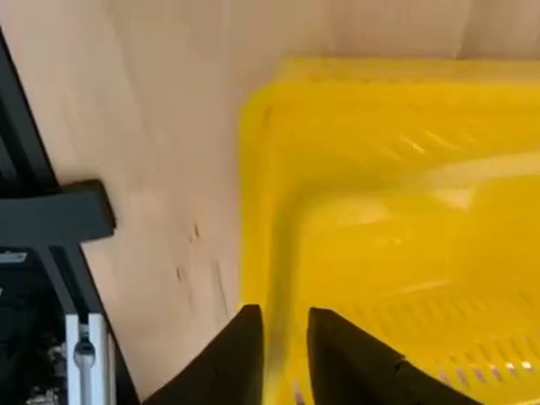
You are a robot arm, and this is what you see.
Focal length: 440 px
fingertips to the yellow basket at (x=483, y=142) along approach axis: 1 cm.
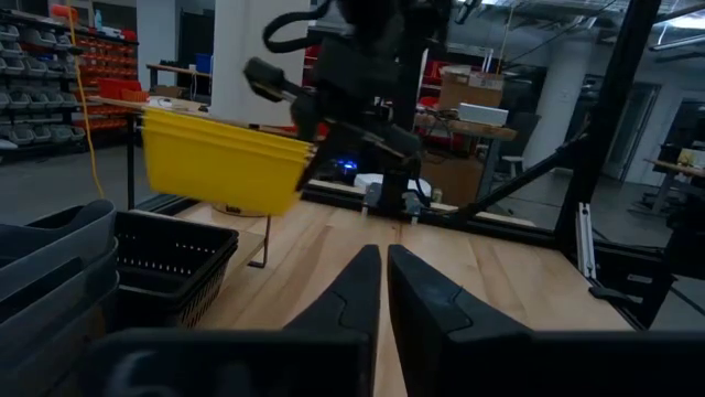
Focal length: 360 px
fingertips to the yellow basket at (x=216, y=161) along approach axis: 22 cm.
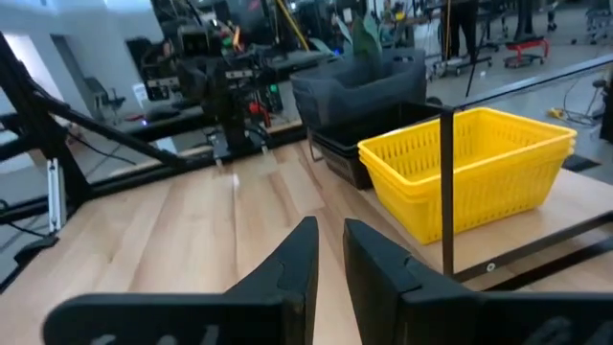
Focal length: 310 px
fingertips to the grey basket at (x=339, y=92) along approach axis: 37 cm.
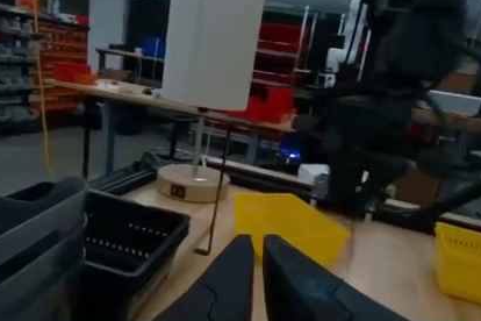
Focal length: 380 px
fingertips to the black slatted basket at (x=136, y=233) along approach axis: 22 cm.
